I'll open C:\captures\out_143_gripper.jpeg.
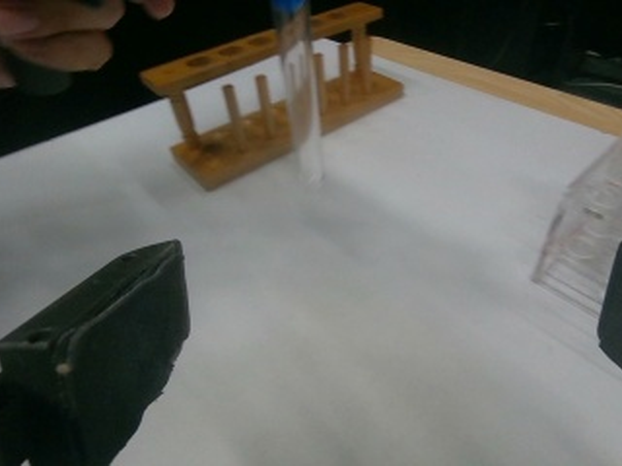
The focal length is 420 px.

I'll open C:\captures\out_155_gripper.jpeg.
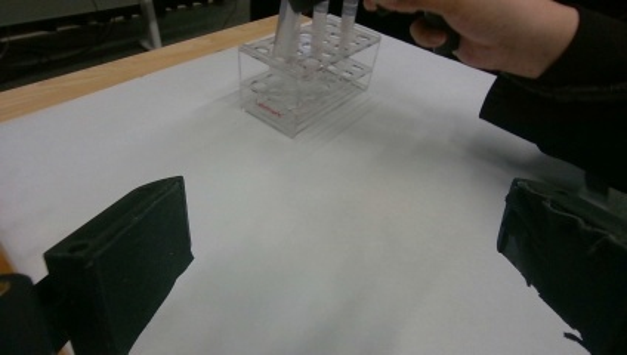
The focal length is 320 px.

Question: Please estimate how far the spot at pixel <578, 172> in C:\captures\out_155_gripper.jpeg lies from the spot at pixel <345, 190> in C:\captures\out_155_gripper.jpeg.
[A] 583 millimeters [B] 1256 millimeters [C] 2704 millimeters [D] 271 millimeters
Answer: D

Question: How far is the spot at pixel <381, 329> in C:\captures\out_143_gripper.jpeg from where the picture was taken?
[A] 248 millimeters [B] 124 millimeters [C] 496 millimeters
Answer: A

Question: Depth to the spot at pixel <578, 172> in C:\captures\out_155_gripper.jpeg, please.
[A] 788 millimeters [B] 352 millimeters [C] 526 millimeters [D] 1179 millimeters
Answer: B

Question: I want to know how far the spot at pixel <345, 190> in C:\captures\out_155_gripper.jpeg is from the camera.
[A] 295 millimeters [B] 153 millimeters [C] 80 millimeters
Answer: A

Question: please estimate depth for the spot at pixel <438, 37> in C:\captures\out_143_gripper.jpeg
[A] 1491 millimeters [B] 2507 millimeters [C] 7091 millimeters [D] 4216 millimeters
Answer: A

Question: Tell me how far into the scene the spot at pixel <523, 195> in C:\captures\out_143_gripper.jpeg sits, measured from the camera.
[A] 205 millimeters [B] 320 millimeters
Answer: B

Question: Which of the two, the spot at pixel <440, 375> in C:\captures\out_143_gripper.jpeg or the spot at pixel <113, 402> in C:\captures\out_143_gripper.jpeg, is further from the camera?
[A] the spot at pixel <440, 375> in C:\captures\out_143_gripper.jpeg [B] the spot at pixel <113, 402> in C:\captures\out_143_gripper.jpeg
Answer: A

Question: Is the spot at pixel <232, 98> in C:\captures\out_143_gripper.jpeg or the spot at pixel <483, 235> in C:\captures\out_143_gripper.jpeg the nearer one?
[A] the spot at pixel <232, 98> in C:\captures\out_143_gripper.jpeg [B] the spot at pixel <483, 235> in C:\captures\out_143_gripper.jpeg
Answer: B

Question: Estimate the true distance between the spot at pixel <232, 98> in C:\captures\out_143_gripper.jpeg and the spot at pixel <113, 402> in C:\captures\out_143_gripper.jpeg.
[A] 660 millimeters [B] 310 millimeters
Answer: B

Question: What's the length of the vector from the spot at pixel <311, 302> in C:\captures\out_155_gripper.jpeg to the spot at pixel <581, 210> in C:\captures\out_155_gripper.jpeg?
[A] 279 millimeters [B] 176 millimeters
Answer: B

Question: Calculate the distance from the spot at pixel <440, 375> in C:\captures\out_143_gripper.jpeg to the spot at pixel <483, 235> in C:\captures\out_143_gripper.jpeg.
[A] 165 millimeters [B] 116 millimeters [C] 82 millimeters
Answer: B

